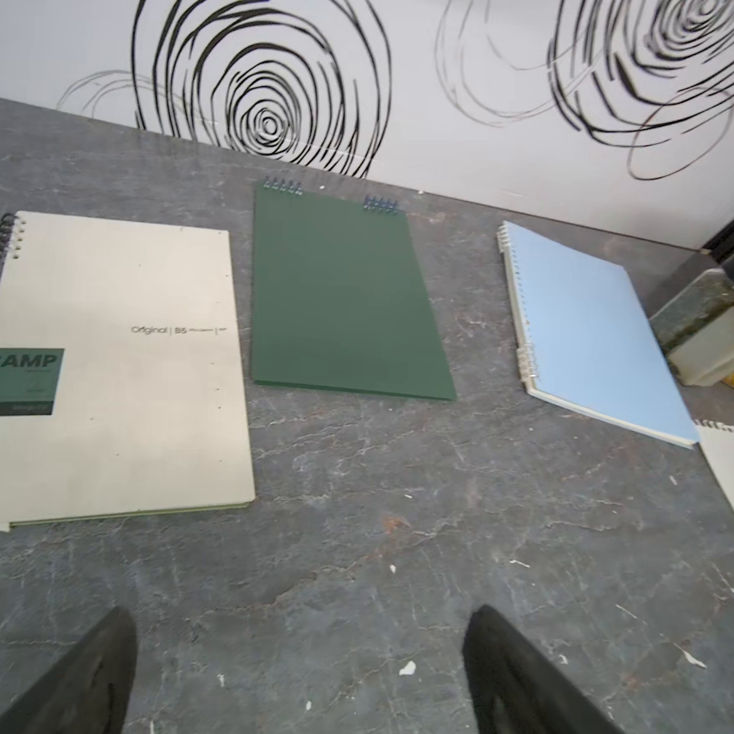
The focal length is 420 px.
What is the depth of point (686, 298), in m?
0.480
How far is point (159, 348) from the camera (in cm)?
33.3
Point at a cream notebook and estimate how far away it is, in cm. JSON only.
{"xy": [101, 425], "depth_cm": 28.7}
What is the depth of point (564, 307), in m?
0.499
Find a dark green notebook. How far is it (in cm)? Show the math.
Position in the image: (343, 315)
Edge pixels: (254, 283), (427, 298)
Span in the image = √((427 - 254)² + (298 - 283)²) = 174 px
Physical span ≈ 18.5 cm
Depth = focal length × physical span / span in the image = 420 × 18.5 / 174 = 44.7 cm
